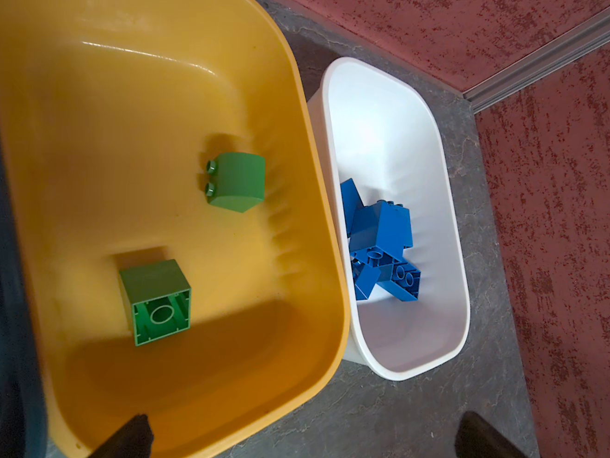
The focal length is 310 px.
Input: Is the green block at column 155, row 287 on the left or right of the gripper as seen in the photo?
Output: Left
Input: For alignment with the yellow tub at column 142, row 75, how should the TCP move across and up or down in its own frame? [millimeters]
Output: 108 mm to the left, then 94 mm up
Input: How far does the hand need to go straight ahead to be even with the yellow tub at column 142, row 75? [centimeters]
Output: Around 18.2 cm
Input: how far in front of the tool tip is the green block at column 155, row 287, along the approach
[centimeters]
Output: Around 8.8 cm
